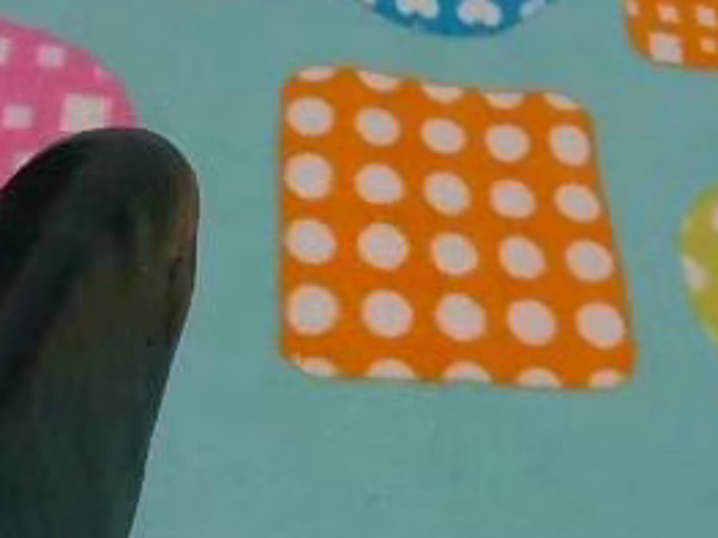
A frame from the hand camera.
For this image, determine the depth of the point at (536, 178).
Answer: ~44.6 centimeters
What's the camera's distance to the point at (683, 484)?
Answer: ~39.3 centimeters
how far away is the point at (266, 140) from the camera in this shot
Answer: ~42.9 centimeters
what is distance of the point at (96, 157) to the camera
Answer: ~9.1 centimeters
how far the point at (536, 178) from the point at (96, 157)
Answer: ~36.8 centimeters
